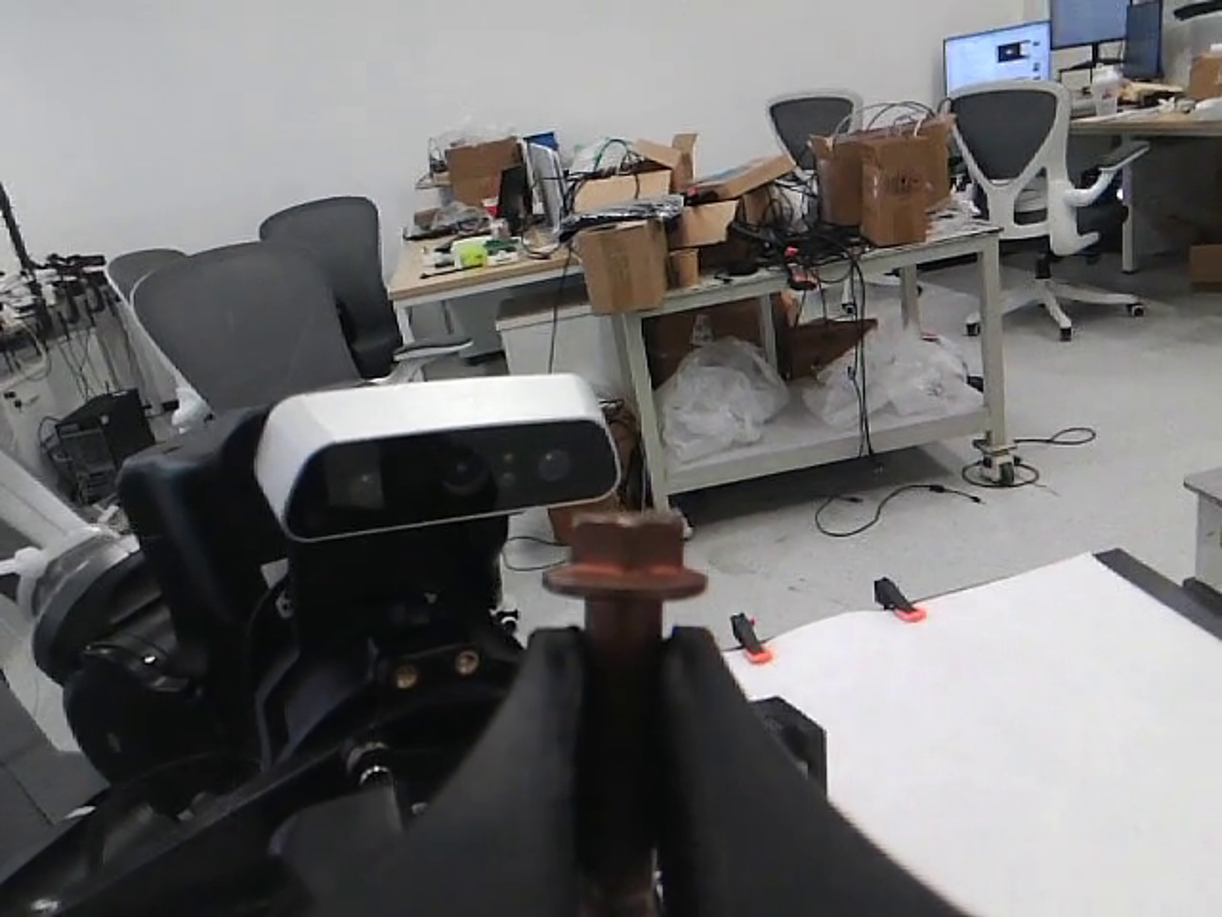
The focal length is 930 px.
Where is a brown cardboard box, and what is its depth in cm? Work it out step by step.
Location: (478, 163)
Endpoints: (481, 144), (490, 201)
Size in pixels = sqrt((490 - 481)**2 + (201 - 144)**2) = 58 px
True size ~ 20.4 cm
Distance from the camera = focal length * true size / size in pixels = 930 * 20.4 / 58 = 327.1 cm
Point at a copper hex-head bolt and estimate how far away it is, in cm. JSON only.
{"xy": [625, 572], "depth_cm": 10.5}
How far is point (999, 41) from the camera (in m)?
3.64
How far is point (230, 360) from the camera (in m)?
2.16
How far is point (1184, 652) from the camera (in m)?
0.65
